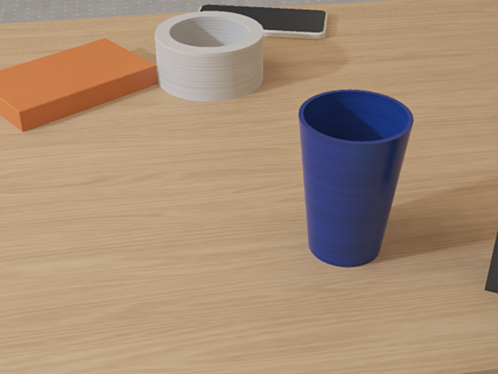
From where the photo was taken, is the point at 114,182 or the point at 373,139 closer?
the point at 373,139

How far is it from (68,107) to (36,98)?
2.9 cm

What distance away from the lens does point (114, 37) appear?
2.795 ft

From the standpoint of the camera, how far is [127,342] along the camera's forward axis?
0.468m

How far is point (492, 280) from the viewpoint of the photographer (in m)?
0.500

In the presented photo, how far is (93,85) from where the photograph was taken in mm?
708

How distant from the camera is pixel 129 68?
2.417ft

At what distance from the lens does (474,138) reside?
2.202 feet

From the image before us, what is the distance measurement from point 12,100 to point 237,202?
0.235m

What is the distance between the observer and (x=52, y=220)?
0.570 metres

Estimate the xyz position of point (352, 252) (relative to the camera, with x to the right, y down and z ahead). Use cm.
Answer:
(6.8, 4.3, 51.7)

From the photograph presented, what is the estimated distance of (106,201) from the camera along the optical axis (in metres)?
0.591

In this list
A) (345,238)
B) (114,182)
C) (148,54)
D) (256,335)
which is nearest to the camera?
(256,335)

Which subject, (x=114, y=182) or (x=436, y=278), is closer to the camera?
(x=436, y=278)

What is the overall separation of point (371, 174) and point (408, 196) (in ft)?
0.424

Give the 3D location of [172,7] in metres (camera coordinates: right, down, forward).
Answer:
(-0.290, -0.678, 2.969)

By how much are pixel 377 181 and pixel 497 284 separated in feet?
0.342
